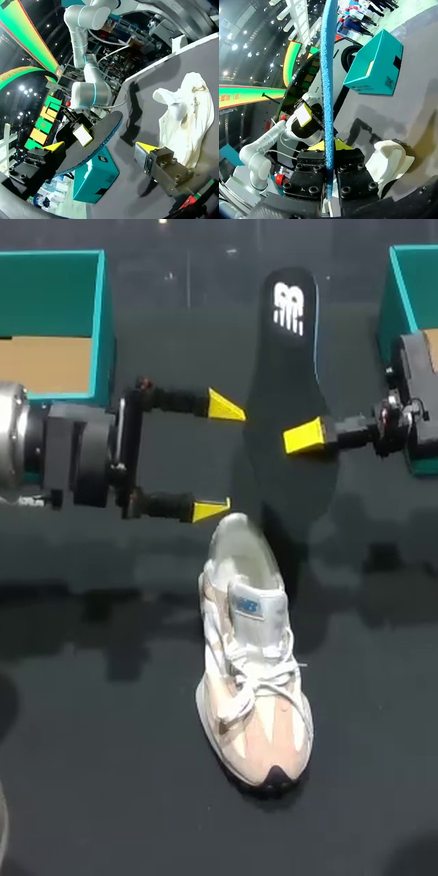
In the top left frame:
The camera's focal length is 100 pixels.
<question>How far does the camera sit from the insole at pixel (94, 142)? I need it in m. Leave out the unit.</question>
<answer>0.139</answer>
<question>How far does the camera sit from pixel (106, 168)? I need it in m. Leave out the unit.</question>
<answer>0.388</answer>
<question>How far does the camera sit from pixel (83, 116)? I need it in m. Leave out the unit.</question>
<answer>0.246</answer>
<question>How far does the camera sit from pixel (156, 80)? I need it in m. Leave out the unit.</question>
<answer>0.444</answer>
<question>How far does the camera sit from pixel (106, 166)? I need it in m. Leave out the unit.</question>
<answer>0.406</answer>
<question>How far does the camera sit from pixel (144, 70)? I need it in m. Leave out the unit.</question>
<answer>0.621</answer>
